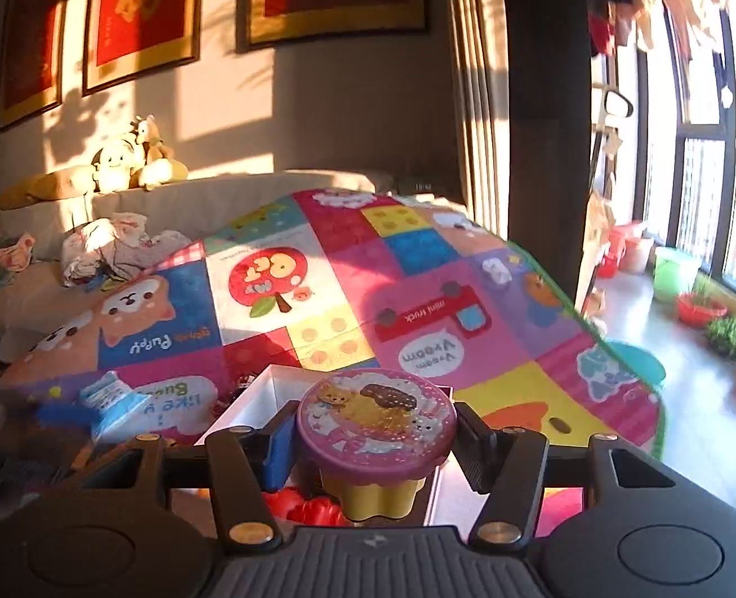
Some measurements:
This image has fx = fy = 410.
- Guess how far point [424, 88] is from the lens. Answer in cm. A rough figure will do.
- 134 cm
- For this image, determine the depth of the pink-lidded round tin near [376, 425]. Answer in cm. A rough figure will do.
- 11 cm
- In terms of depth, which comes first from the camera: point [89, 377] or point [673, 66]?
- Point [89, 377]
